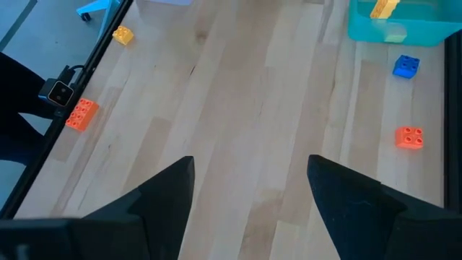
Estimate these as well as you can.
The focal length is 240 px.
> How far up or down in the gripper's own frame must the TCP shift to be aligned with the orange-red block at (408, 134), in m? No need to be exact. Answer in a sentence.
For the arm to point straight at the orange-red block at (408, 134), its up/down shift in gripper coordinates is 0.09m down.
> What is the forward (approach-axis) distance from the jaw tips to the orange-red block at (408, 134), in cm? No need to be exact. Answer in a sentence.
The remaining forward travel before the fingers are even with the orange-red block at (408, 134) is 27cm.
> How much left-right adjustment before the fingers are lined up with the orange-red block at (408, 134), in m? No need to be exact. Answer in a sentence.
The TCP must translate sideways to align with the orange-red block at (408, 134), by 0.29m right.
